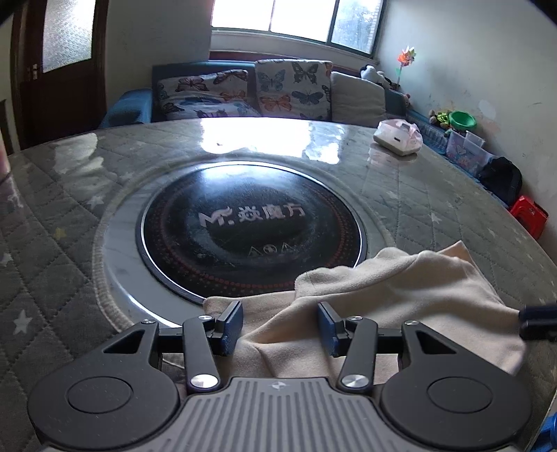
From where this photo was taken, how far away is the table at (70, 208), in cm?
Approximately 22.4 cm.
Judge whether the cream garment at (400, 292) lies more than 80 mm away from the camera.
Yes.
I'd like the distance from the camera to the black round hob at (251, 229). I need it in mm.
250 mm.
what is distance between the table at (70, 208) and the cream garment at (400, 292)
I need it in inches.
Straight line: 13.7 in.
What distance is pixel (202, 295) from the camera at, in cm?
It's about 18.6 cm away.
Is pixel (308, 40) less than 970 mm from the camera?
No.
